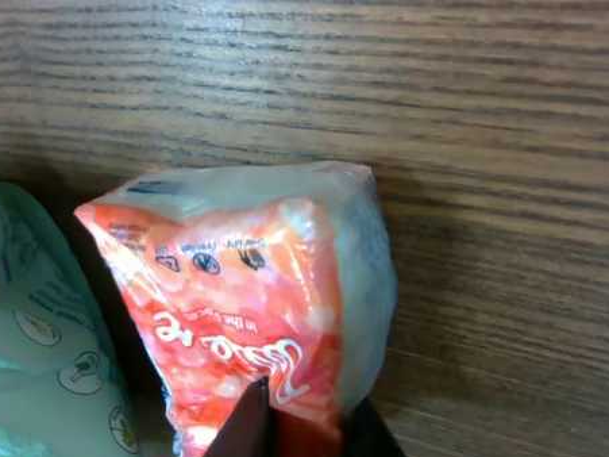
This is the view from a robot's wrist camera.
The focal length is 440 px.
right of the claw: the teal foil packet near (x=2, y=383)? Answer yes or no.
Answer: no
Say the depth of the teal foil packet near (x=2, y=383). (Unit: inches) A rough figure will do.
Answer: 3 inches, roughly.
